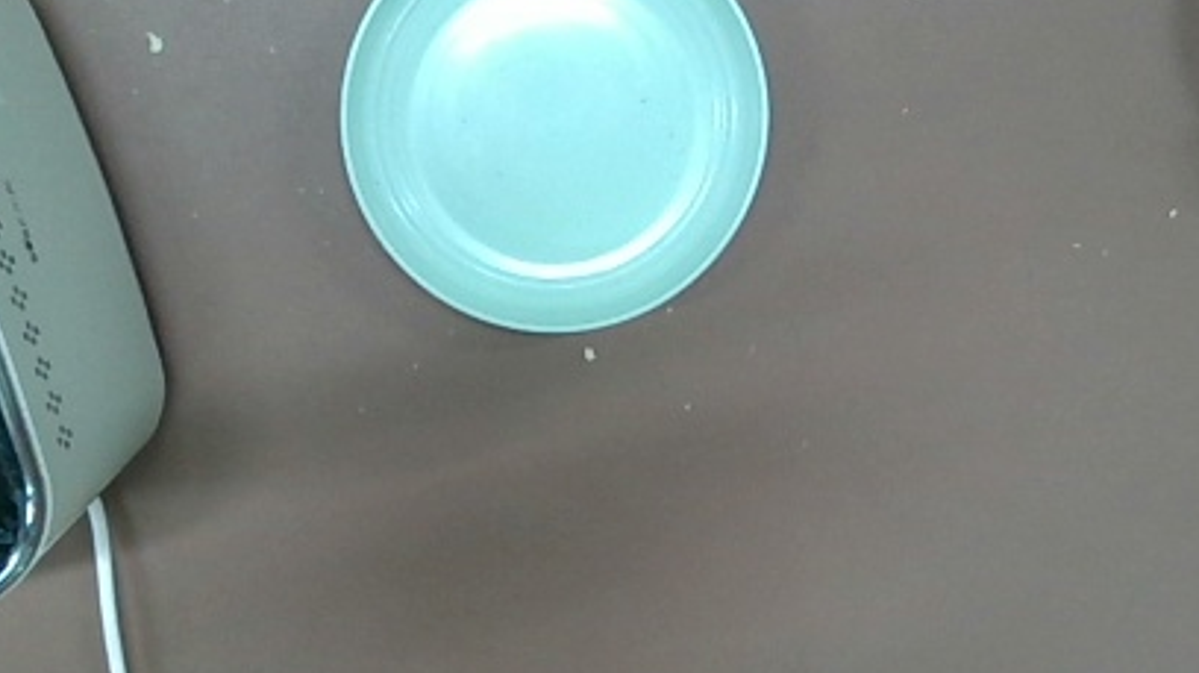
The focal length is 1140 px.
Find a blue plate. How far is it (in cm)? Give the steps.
Position in the image: (553, 89)
Opposite edges: (342, 116), (768, 116)
Span in the image = 768 - 342 = 426 px
True span: about 19.9 cm
Distance from the camera = focal length * true span / span in the image = 1140 * 19.9 / 426 = 53.3 cm
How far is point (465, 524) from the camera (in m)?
0.58
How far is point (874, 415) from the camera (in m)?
0.59
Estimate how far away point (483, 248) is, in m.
0.55
